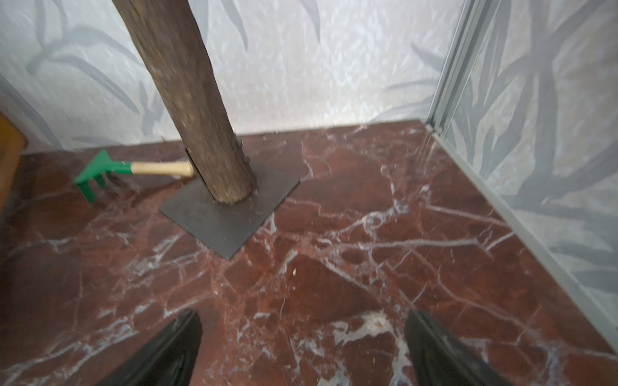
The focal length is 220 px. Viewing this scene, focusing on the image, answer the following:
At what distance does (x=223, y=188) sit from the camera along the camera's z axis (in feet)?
0.91

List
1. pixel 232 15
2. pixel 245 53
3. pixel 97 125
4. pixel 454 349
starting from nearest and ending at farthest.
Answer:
pixel 454 349 < pixel 232 15 < pixel 245 53 < pixel 97 125

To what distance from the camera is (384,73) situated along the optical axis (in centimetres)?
41.0

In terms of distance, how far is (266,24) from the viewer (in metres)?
0.36

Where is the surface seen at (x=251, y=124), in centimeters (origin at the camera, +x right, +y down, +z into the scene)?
(-10.6, -13.9, 46.2)

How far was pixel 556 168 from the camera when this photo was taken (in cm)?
26.2

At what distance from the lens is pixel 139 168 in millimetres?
329

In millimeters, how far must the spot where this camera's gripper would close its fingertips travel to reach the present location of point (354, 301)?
128

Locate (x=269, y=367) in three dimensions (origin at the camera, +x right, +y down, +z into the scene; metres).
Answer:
(-0.026, 0.130, 0.176)

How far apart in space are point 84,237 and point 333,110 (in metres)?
0.44

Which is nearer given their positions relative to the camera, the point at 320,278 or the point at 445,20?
the point at 320,278

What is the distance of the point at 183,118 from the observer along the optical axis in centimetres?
21.8

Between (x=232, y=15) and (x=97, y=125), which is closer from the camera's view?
(x=232, y=15)

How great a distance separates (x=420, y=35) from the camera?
0.37 meters

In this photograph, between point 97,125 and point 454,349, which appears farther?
point 97,125

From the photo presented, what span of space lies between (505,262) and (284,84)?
0.41 metres

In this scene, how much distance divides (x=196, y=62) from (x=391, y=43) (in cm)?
33.8

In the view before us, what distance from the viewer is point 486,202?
27.4 cm

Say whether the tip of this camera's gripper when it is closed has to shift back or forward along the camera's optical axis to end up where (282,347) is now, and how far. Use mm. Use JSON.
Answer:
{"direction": "forward", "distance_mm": 89}

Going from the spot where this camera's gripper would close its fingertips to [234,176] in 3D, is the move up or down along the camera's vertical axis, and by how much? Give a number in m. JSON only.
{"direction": "up", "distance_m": 0.072}

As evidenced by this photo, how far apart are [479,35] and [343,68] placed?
0.703 feet

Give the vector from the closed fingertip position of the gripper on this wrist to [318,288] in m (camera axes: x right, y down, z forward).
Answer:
(0.016, 0.036, 0.121)

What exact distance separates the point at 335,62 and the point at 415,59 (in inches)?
5.76

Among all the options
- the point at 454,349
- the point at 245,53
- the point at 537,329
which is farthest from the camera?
the point at 245,53

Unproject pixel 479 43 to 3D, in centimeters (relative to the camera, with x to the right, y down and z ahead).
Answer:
(28.9, -22.8, 35.1)

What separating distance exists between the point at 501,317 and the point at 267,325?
8.05 inches

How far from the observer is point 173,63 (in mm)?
190
